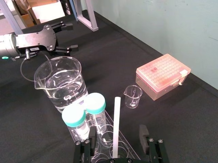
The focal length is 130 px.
> Given point (78, 136) and point (53, 136), return the one farther from the camera.
Point (53, 136).
> Compared to point (90, 52), how much farther from the lens is point (113, 13), in inches?
22.1 in.
> What is the distance between the camera and point (200, 88), in inches?
14.4 in.
